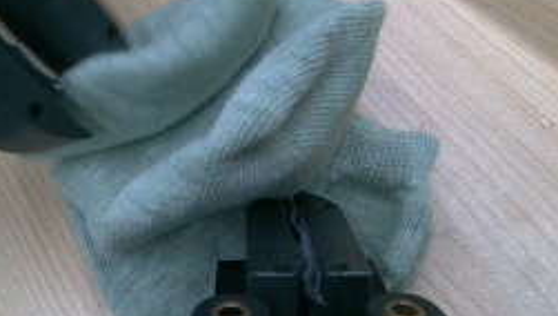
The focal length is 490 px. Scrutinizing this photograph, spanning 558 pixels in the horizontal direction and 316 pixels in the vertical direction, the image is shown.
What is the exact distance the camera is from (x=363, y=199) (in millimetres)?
107

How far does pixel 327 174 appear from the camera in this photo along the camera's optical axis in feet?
0.348

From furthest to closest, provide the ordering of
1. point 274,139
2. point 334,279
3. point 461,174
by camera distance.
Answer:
point 461,174
point 274,139
point 334,279

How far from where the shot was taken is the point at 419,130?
128 mm

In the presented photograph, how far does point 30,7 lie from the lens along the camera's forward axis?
99 millimetres

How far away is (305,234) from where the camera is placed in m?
0.081

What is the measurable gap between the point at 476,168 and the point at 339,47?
0.053 m

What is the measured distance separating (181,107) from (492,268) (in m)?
0.079

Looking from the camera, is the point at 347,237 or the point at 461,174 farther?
the point at 461,174

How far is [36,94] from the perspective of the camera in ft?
0.287

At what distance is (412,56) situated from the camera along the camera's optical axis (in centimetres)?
13.9

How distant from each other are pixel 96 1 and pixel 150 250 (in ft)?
0.177

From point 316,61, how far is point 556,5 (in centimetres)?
9.0

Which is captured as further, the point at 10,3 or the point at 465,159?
the point at 465,159

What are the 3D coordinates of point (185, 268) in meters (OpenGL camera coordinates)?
(-0.020, -0.023, -0.100)

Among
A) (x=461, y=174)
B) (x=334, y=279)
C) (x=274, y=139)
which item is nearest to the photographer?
(x=334, y=279)

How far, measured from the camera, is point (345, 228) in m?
0.080

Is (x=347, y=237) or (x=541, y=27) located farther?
(x=541, y=27)

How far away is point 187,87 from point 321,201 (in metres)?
0.040

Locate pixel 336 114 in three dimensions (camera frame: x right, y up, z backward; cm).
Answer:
(1.1, 0.8, -9.6)

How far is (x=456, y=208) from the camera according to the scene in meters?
0.116

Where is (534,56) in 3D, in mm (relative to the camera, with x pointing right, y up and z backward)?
(67, 26, -135)

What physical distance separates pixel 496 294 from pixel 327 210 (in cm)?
4.9
